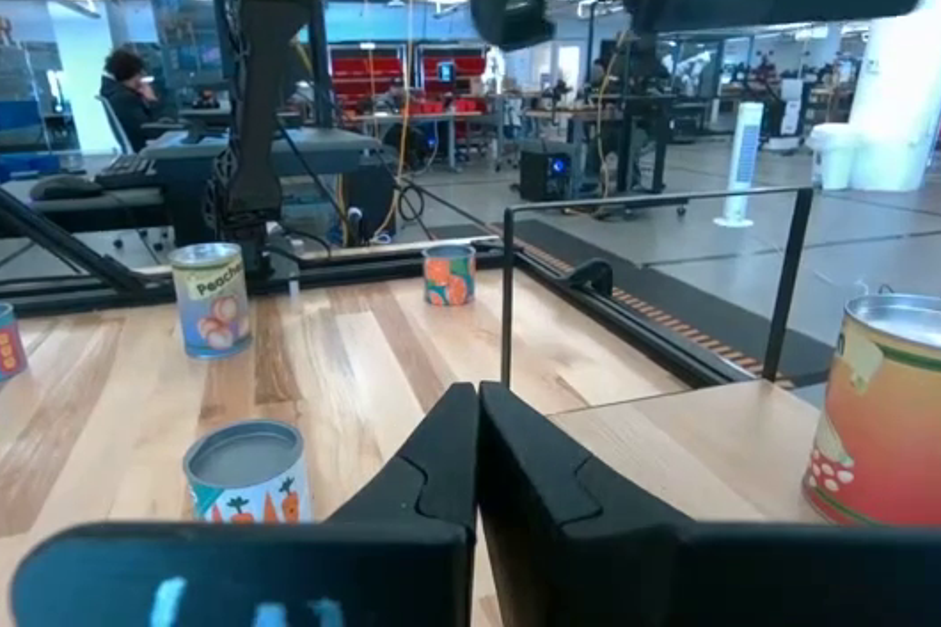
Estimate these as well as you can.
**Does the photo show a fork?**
no

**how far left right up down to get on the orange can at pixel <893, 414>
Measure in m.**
0.188m to the right; 0.069m down

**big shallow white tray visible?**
no

